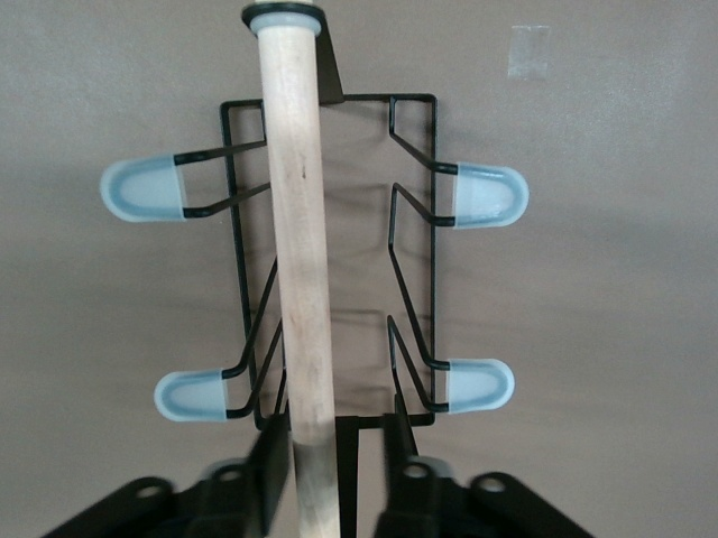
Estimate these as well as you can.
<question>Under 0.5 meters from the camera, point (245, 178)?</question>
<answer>yes</answer>
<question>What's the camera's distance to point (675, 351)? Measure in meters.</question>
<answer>0.315 meters</answer>
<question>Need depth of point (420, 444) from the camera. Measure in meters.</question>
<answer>0.335 meters</answer>
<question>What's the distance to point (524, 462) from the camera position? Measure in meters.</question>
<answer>0.339 meters</answer>
